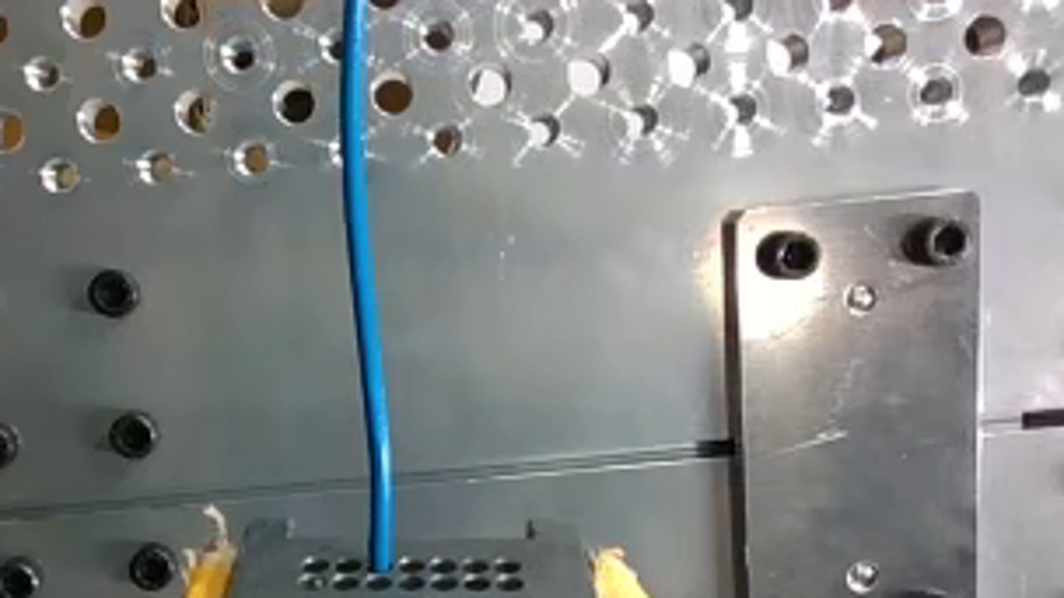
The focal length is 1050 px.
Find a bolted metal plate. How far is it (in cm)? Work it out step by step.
Pixel: (855, 316)
Edge pixels: (742, 432), (973, 424)
Span in the image = sqrt((973 - 742)^2 + (432 - 424)^2) = 231 px
Real span ≈ 4.9 cm
Depth = focal length * real span / span in the image = 1050 * 4.9 / 231 = 22.3 cm
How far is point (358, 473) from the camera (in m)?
0.231
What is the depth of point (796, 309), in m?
0.220
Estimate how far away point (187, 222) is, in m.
0.220
